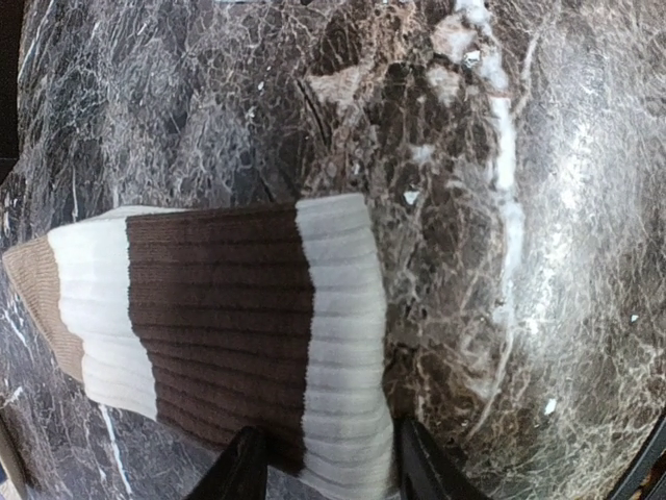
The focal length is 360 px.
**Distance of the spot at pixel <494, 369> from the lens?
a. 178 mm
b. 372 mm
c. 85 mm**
c.

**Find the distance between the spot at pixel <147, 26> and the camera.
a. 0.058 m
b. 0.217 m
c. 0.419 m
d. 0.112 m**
d.

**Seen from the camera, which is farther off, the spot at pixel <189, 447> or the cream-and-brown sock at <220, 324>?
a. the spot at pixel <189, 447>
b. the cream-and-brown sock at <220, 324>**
a.

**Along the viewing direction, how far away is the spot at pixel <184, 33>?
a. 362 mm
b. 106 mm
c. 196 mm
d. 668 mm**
b.

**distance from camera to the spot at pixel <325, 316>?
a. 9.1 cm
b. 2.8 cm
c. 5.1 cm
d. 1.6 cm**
a.

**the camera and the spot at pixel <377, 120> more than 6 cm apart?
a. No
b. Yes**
b.

